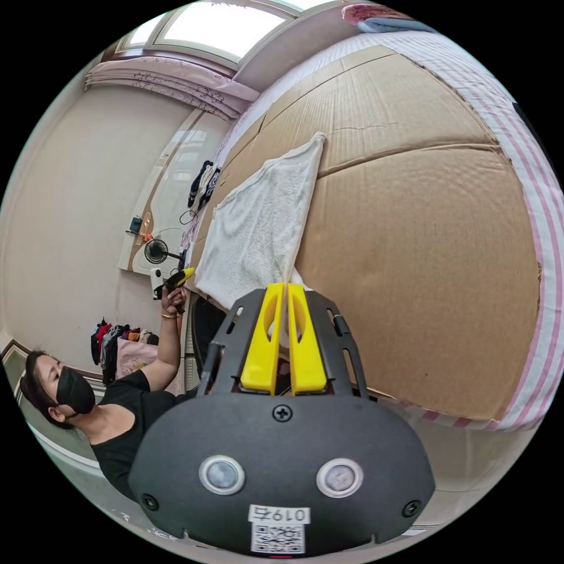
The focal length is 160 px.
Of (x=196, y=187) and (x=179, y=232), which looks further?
(x=179, y=232)

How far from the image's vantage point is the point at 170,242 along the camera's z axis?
342.0 cm

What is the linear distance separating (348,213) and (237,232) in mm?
821

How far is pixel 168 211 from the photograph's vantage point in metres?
3.336

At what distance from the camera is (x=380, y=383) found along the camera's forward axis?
0.328 meters

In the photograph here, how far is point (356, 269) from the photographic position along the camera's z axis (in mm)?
430

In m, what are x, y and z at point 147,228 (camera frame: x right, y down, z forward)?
(-3.415, -1.532, 3.116)

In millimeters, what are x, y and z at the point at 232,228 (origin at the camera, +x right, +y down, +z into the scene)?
(-364, -452, 1134)

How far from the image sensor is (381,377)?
0.331m

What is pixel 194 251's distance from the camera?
239.7 centimetres

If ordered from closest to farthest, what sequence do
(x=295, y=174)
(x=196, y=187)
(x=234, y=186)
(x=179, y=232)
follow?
(x=295, y=174), (x=234, y=186), (x=196, y=187), (x=179, y=232)

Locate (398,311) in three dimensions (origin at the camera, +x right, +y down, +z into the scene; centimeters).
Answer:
(27.9, 5.2, 33.0)

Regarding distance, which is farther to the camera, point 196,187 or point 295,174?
point 196,187

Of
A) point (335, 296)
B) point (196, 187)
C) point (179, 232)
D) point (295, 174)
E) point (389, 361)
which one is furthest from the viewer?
point (179, 232)

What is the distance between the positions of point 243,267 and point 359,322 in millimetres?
684

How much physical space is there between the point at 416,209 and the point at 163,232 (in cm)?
464.9

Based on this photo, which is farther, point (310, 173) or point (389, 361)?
point (310, 173)

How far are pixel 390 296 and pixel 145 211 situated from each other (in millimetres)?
5104

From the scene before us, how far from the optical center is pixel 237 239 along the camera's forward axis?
3.477 feet

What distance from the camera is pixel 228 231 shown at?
119.2 cm

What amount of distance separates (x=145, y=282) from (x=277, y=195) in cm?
465.2

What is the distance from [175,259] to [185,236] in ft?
2.041

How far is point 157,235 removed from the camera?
3.236 m
